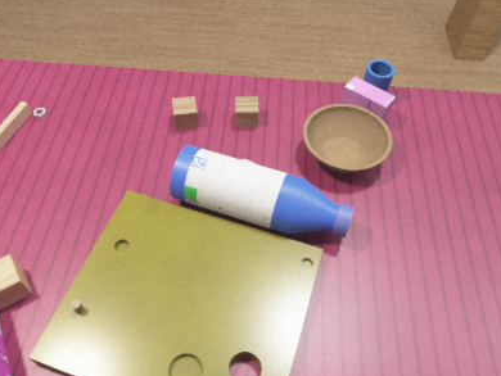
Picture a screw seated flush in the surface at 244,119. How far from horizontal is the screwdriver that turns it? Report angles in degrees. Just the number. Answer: 0
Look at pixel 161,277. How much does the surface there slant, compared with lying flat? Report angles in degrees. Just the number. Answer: 0
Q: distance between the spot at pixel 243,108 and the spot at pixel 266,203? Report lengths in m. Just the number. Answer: 0.15
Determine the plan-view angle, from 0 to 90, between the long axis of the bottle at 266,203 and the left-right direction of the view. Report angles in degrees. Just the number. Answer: 19
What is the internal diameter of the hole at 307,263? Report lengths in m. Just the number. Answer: 0.01
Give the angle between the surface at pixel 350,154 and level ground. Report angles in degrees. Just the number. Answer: 0
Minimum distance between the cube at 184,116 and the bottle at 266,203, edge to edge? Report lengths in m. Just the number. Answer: 0.06
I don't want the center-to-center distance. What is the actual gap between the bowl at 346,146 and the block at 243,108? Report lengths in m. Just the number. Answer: 0.05
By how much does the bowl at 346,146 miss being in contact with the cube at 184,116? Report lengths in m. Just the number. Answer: 0.12
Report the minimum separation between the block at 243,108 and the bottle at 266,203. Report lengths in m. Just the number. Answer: 0.07
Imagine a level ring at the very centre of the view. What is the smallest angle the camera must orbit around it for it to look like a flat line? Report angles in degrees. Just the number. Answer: 54
